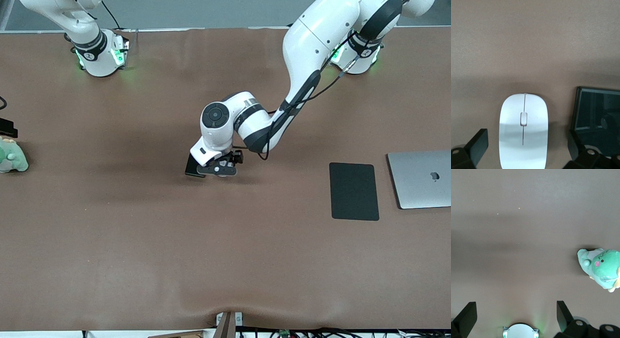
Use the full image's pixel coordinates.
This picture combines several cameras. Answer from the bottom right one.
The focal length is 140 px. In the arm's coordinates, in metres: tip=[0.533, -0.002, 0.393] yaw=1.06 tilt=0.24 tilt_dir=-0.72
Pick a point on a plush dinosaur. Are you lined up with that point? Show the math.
Plush dinosaur: at (602, 268)
Going straight down, the gripper lands at: (526, 234)
Gap right in the picture ≈ 0.230 m
Gap up in the picture ≈ -0.068 m
Picture right, in the arm's axes = (cos(yaw), sin(yaw)) = (cos(1.06), sin(1.06)) = (0.489, 0.872)
Picture up, in the arm's axes = (-sin(yaw), cos(yaw)) = (-0.872, 0.489)
Move = gap right × picture right + gap up × picture up = 0.230 × (0.489, 0.872) + (-0.068) × (-0.872, 0.489) = (0.172, 0.167) m
Target = tip + move = (0.533, -0.002) + (0.172, 0.167) = (0.705, 0.165) m
Distance to move = √(0.172² + 0.167²) = 0.240 m
Lined up (within 0.02 m)? 0.240 ≥ 0.02, so no
